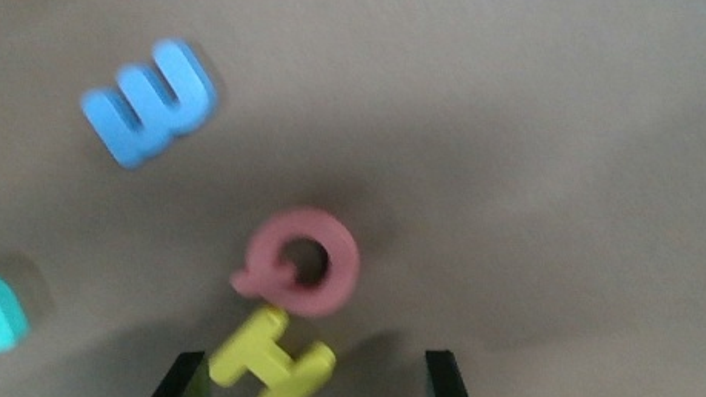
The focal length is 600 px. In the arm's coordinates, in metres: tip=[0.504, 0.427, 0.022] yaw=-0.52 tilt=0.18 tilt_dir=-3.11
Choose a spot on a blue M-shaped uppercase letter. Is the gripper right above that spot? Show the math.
Blue M-shaped uppercase letter: pixel (139, 123)
Where the gripper would land: (333, 328)
Offset right in the picture ≈ -0.057 m
Offset up in the picture ≈ 0.066 m
Picture right, in the arm's axes = (cos(yaw), sin(yaw)) = (cos(-0.52), sin(-0.52)) = (0.868, -0.497)
Picture up, in the arm's axes = (-sin(yaw), cos(yaw)) = (0.497, 0.868)
Move = offset right · picture right + offset up · picture up = -0.057 · (0.868, -0.497) + 0.066 · (0.497, 0.868) = (-0.017, 0.086) m
New position = tip + move = (0.504, 0.427) + (-0.017, 0.086) = (0.487, 0.513) m
Distance to move = √((-0.017)² + 0.086²) = 0.088 m
Lined up (within 0.02 m)? 0.088 ≥ 0.02, so no
